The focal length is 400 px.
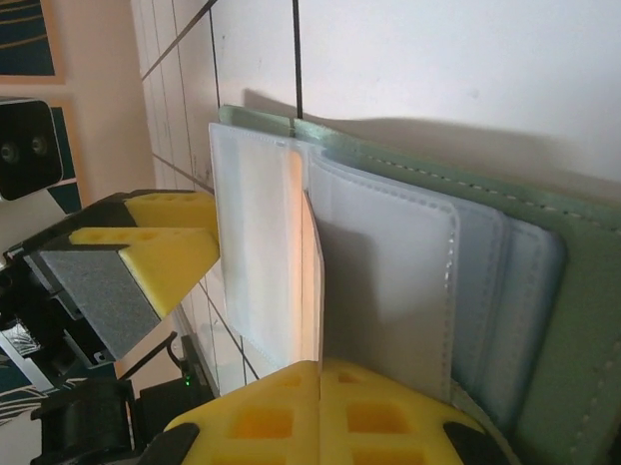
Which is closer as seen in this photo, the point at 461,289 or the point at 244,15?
the point at 461,289

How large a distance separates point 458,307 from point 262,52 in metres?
0.118

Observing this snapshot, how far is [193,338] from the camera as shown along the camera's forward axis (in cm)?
48.1

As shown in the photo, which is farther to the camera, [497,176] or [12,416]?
[12,416]

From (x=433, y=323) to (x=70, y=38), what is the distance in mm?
677

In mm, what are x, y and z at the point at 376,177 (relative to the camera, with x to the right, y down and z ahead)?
(14, -12, 83)

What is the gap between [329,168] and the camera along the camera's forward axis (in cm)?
9.7

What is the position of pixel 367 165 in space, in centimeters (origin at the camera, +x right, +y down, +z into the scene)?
(1.4, -1.6, 9.3)

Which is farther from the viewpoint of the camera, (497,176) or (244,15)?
(244,15)

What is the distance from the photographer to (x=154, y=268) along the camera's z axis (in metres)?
0.164

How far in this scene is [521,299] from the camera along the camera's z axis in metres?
0.060

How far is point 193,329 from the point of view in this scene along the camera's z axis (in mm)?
467

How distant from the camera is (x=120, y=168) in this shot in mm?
626

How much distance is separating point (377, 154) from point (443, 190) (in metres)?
0.021

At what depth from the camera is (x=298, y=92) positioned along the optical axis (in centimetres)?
12.5

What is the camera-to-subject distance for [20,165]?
0.581 feet

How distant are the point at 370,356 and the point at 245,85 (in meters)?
0.125
